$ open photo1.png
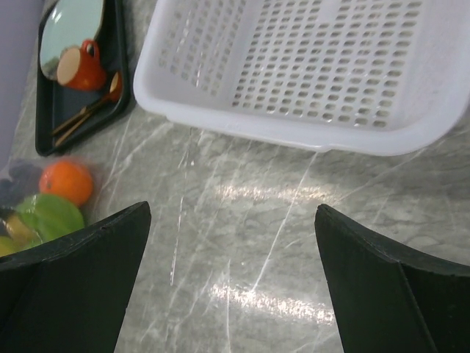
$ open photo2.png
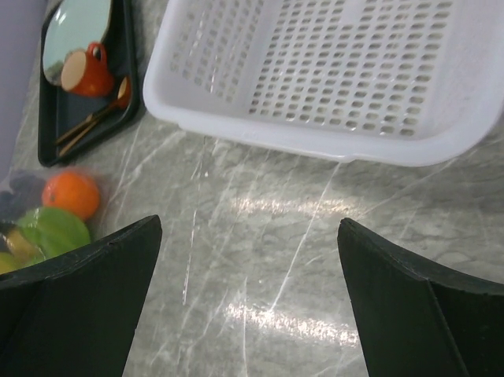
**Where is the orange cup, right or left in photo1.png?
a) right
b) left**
b) left

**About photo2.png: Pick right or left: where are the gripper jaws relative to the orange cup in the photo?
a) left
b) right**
b) right

